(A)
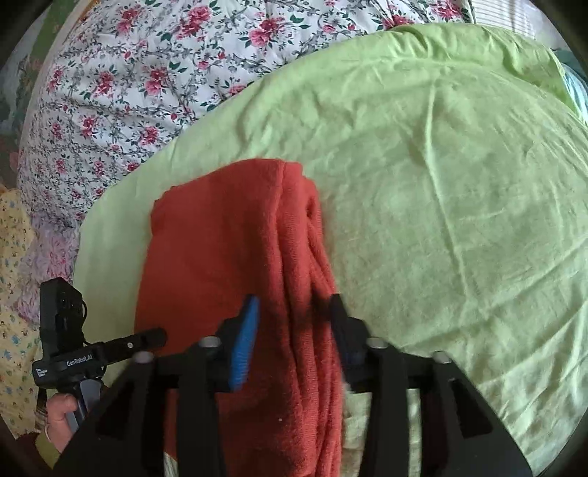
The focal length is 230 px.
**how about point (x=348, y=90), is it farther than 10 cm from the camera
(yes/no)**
Yes

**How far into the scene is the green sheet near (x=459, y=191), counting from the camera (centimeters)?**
13.3

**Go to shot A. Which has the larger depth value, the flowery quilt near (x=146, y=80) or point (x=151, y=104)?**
point (x=151, y=104)

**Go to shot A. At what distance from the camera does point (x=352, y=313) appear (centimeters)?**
13.9

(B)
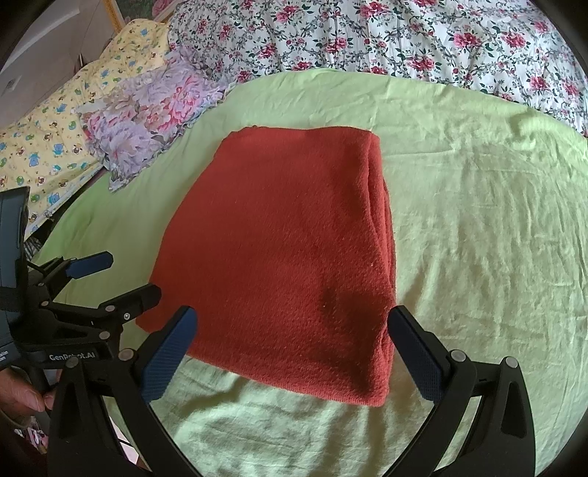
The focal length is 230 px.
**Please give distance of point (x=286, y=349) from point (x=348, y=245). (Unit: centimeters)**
8.7

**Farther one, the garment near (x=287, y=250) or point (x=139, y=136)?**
point (x=139, y=136)

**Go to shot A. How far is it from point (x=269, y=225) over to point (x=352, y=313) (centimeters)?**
7.9

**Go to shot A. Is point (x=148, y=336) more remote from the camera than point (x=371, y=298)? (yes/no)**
Yes

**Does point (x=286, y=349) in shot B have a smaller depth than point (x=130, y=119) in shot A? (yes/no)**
Yes

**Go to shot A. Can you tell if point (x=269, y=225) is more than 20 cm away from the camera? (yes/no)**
No

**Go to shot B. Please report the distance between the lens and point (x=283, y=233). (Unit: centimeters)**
18.6

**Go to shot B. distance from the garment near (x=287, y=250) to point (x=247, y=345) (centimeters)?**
7.9

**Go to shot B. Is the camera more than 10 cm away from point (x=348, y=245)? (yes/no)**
Yes

